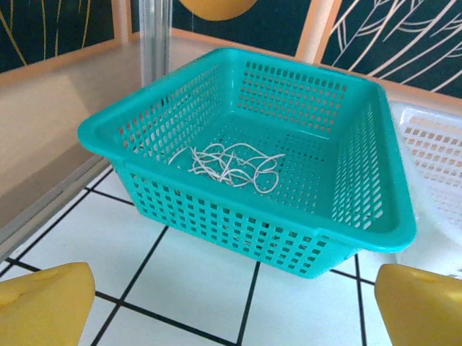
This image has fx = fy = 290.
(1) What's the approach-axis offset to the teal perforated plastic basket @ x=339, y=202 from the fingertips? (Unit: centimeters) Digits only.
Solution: 20.3
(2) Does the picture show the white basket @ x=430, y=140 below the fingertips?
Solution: no
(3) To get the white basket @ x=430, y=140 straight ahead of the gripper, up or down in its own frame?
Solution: down
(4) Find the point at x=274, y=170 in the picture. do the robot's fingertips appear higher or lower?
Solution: lower
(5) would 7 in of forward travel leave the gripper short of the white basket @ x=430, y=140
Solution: yes
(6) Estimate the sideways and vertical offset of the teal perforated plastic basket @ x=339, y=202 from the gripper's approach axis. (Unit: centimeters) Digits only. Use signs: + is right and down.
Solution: 12.0, 9.7
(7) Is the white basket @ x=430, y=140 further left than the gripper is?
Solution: no
